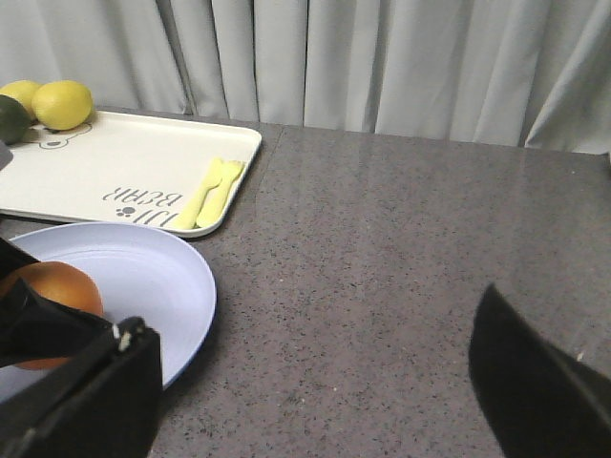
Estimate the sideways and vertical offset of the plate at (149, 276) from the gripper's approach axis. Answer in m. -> Move 0.144 m to the left and 0.128 m down.
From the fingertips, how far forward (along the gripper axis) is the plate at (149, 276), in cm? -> Roughly 28.2 cm.
